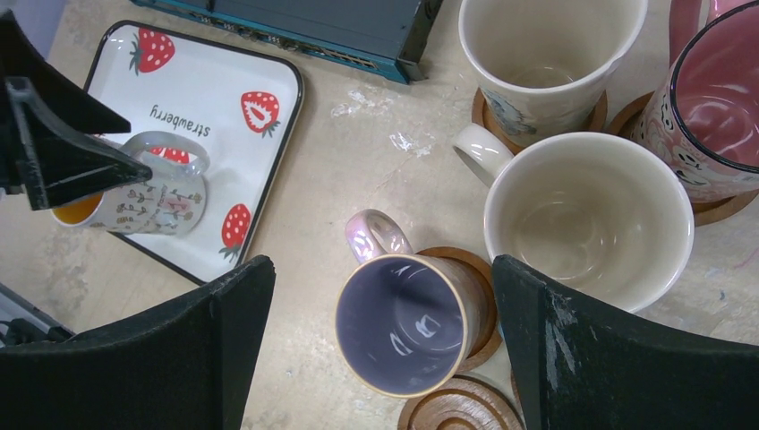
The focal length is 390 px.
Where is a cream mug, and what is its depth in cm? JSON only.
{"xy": [589, 214], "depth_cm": 30.6}
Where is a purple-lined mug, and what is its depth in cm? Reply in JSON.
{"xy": [412, 302], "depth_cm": 34.6}
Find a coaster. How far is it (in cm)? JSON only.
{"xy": [710, 212], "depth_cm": 28.2}
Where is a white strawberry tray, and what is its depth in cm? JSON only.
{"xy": [209, 91], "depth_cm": 47.1}
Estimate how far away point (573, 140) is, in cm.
19.4
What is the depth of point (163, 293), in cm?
46.8
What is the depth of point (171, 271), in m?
0.467
